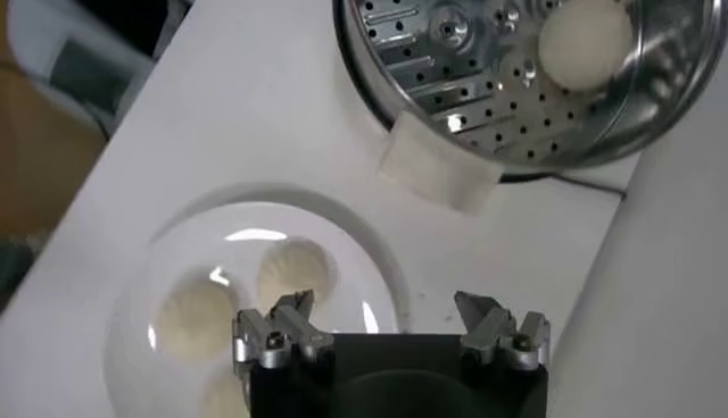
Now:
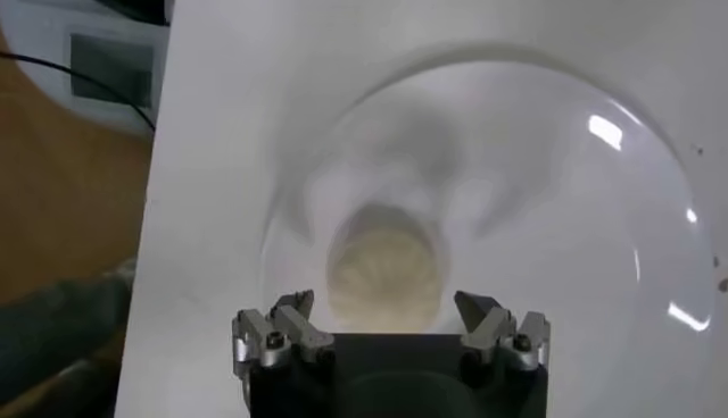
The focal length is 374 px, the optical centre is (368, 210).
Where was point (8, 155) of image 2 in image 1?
out of view
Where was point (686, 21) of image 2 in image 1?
[433, 213]
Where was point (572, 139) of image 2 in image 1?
[343, 262]
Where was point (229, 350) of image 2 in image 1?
[83, 332]
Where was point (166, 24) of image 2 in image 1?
[152, 58]
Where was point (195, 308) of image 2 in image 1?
[70, 297]
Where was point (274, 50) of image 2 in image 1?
[183, 153]
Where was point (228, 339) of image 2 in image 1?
[85, 324]
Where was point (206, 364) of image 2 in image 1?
[62, 338]
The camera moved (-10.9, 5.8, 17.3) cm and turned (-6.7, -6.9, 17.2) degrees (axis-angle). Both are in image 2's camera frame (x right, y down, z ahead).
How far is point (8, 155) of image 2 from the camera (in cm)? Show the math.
Match in image 1: out of view, so can't triangulate
Estimated depth ≈ 96.9 cm
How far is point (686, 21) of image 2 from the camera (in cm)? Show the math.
Match in image 1: (433, 213)
Lens distortion: small
Without the rotation = (433, 213) rotated by (6.7, 6.9, -17.2) degrees = (472, 142)
Shift in x = 472 − 686 = -214 px
Pixels from centre = 472 − 368 = 104 px
Depth = (focal length × move right − pixels from centre × move ahead) / shift = (374 × (-10.9) − 104 × 17.3) / (-214) = (-4076.6 − 1799.2) / (-214) = -5875.8 / (-214) = 27.5 cm
